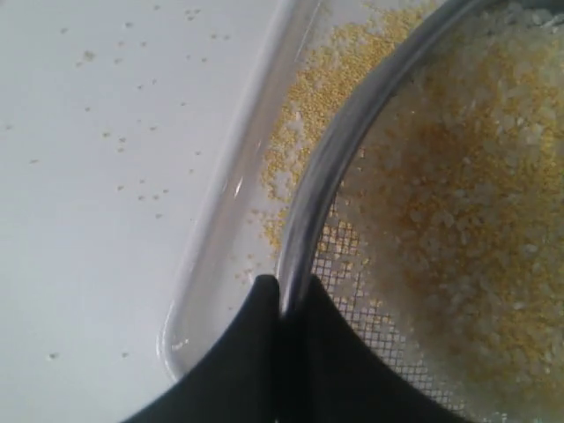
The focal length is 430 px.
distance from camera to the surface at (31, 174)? Depth: 0.191 meters.
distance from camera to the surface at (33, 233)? Depth: 0.192 meters.
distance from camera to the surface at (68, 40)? Depth: 0.193 meters.
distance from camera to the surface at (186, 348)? Depth: 0.204 meters.
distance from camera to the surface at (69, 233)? Depth: 0.195 meters.
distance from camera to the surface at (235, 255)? Depth: 0.206 meters.
